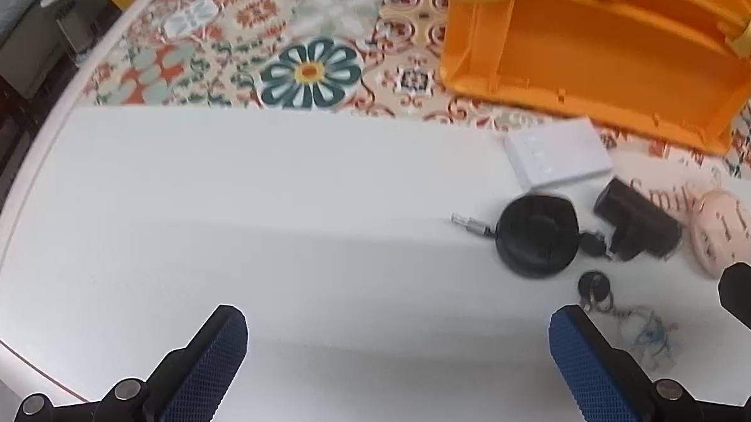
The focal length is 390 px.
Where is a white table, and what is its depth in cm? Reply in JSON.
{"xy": [214, 253], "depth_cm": 24.4}
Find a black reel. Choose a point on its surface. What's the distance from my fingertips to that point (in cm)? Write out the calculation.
Where the fingertips would meet: pixel (397, 303), depth ≈ 13.1 cm
Black reel: pixel (536, 237), depth ≈ 22.6 cm
Forward = object depth − fingertip depth = 22.6 − 13.1 = 9.5 cm
Right of the fingertips ≈ 8.4 cm
Down from the fingertips ≈ -1.3 cm
Straight-line distance = √(forward² + right² + down²) = √(9.5² + 8.4² + (-1.3)²) = 12.7 cm
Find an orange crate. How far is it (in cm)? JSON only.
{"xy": [605, 26], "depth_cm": 22.0}
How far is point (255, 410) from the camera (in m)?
0.197
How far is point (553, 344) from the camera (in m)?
0.108
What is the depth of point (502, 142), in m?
0.288
